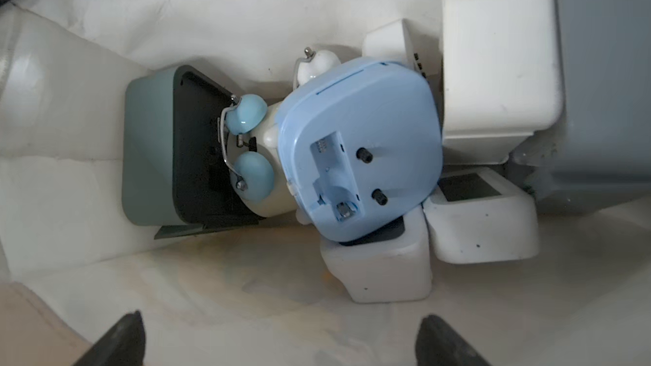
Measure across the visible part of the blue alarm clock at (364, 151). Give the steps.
Real span ≈ 9.0 cm
Edge pixels: (329, 69), (395, 220)
Apparent span = √((395 − 329)² + (220 − 69)²) = 165 px
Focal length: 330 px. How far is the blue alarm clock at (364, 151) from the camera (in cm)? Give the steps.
Depth = focal length × real span ÷ apparent span = 330 × 9.0 ÷ 165 = 18.0 cm
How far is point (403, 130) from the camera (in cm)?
17.6
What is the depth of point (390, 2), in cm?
18.3
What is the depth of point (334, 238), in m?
0.195
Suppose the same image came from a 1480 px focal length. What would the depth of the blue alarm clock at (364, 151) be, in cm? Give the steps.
Depth = focal length × real span ÷ apparent span = 1480 × 9.0 ÷ 165 = 80.7 cm
